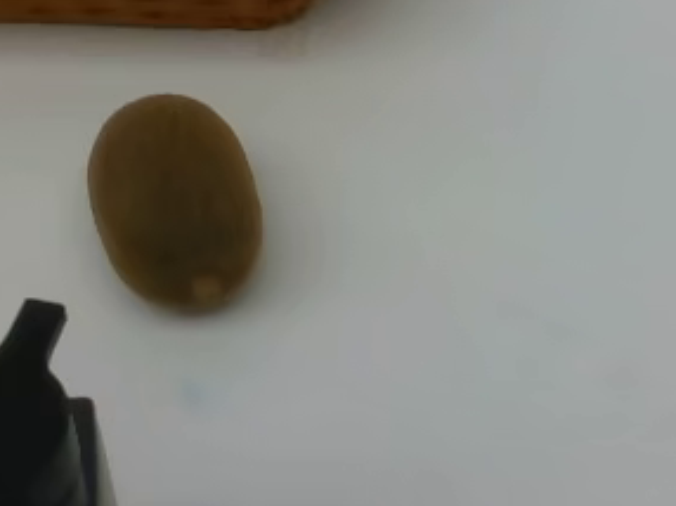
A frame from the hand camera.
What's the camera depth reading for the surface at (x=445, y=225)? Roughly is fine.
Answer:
~492 mm
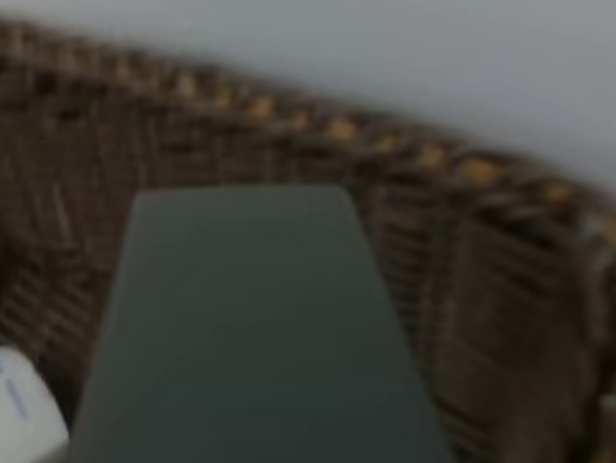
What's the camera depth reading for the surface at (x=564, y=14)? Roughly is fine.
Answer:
~266 mm
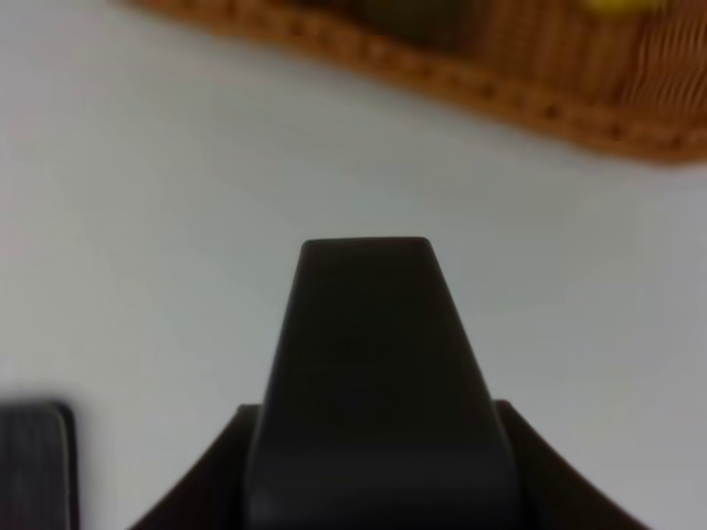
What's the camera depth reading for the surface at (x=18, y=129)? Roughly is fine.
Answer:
~312 mm
